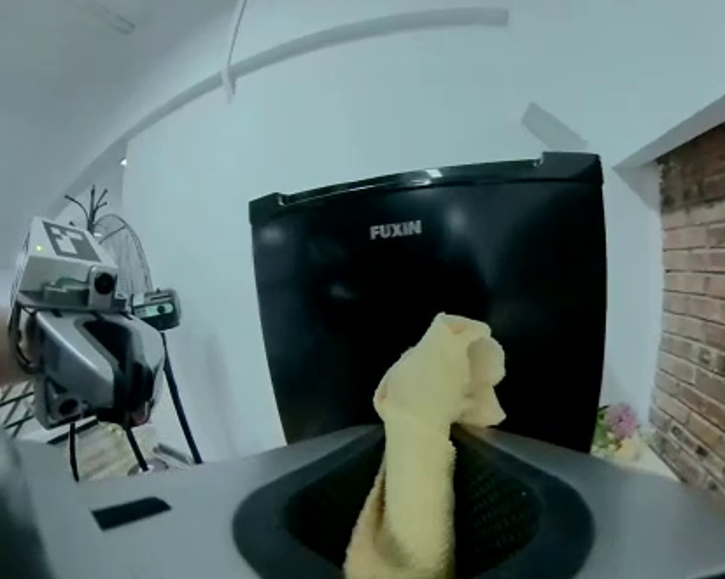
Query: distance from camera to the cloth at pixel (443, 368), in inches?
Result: 3.9 inches
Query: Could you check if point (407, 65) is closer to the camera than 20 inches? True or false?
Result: false
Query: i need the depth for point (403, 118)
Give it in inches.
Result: 34.6 inches
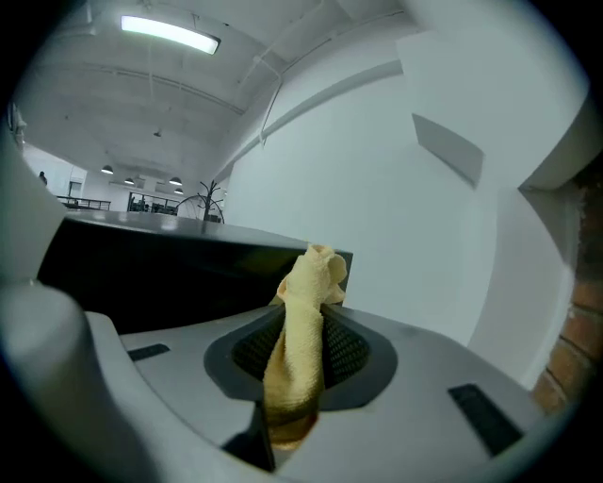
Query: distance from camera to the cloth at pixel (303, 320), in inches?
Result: 3.4 inches
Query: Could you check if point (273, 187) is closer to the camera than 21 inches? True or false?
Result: false
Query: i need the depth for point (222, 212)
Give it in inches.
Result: 77.7 inches
